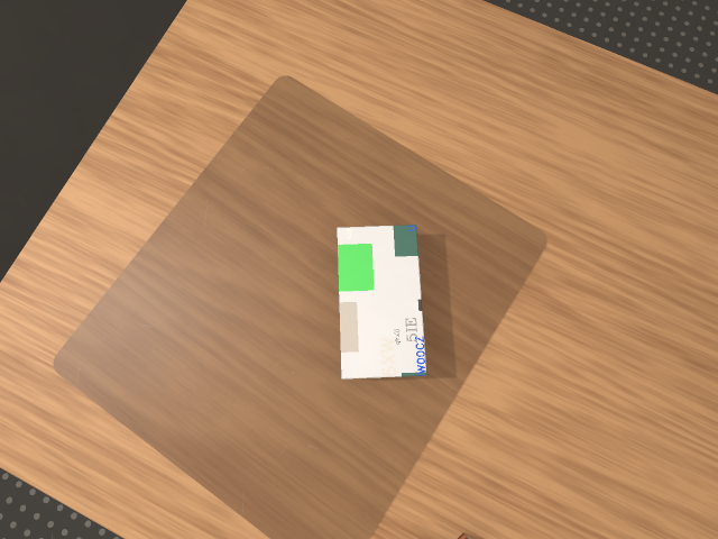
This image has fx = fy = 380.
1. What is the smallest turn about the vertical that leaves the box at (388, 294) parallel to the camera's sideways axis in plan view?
88 deg
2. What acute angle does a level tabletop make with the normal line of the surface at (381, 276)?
90 deg
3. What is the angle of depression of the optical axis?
80 deg
